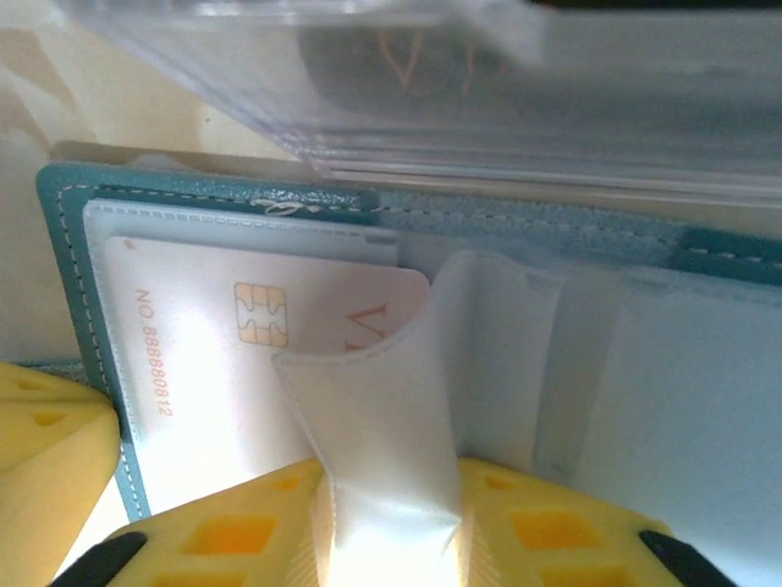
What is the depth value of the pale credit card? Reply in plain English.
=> The depth at the pale credit card is 80 millimetres.
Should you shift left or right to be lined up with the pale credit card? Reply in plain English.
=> To grasp the pale credit card, the jaws have to slide left.
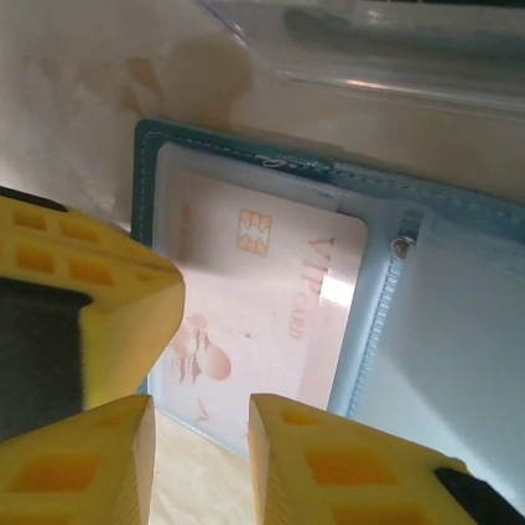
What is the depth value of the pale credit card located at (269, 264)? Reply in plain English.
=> The depth at the pale credit card is 125 millimetres.
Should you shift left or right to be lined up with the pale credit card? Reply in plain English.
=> To grasp the pale credit card, the jaws have to slide right.
